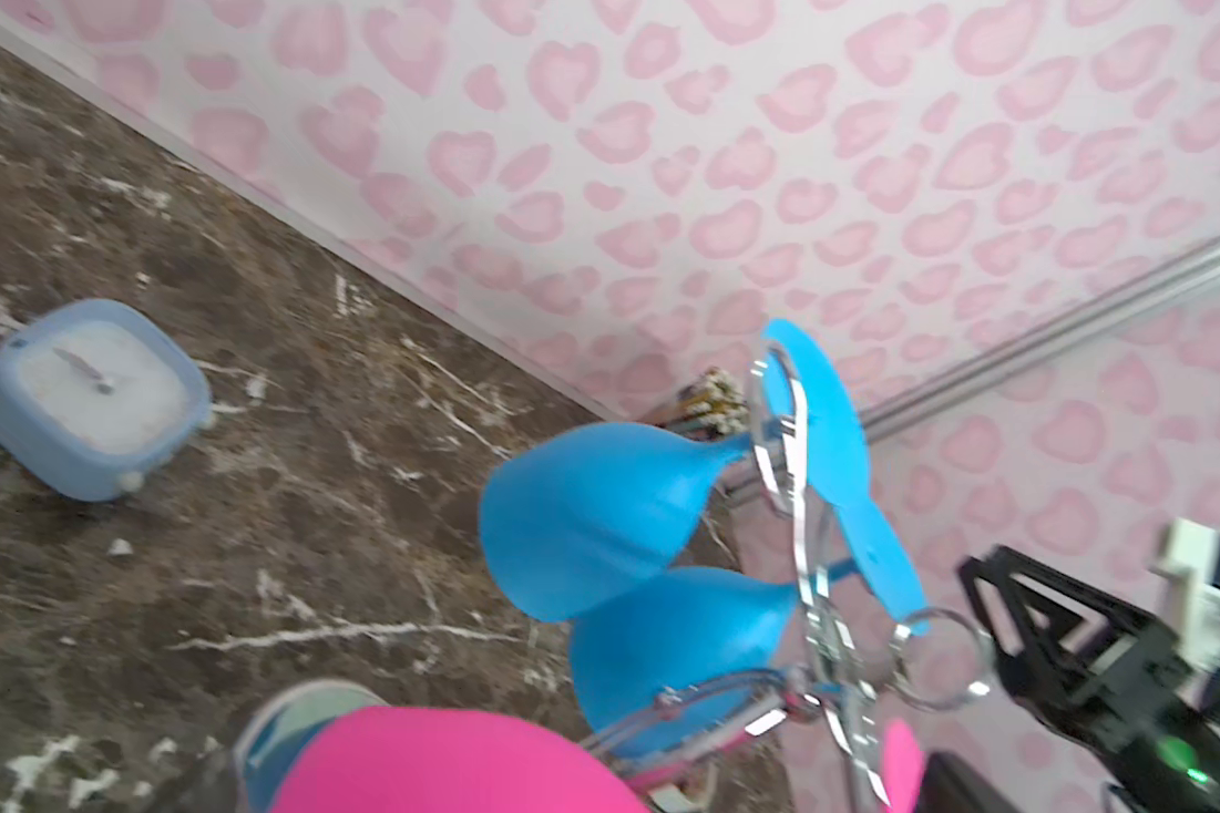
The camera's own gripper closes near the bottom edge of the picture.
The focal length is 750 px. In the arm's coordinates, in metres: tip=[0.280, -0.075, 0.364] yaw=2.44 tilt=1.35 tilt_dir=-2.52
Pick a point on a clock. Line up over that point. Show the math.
Clock: pixel (94, 395)
Spot straight below the gripper: below the picture
Gap right in the picture: about -0.023 m
Gap up in the picture: about 0.245 m
Picture right, in the arm's axes = (cos(yaw), sin(yaw)) = (cos(2.44), sin(2.44)) = (-0.764, 0.645)
Picture up, in the arm's axes = (-sin(yaw), cos(yaw)) = (-0.645, -0.764)
Move = gap right * picture right + gap up * picture up = -0.023 * (-0.764, 0.645) + 0.245 * (-0.645, -0.764) = (-0.140, -0.202) m
Goal = tip + move = (0.280, -0.075) + (-0.140, -0.202) = (0.140, -0.277) m
Distance to move = sqrt((-0.140)^2 + (-0.202)^2) = 0.246 m
Already lined up (within 0.02 m)? 0.246 >= 0.02, so no
